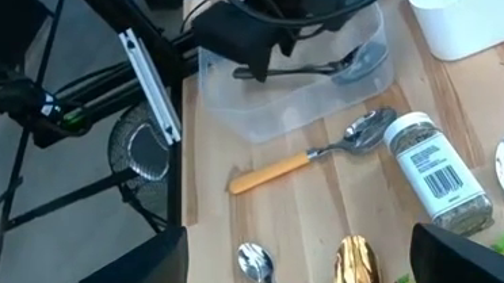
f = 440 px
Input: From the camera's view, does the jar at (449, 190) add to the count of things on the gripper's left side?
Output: no
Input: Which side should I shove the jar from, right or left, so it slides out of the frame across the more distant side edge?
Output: right
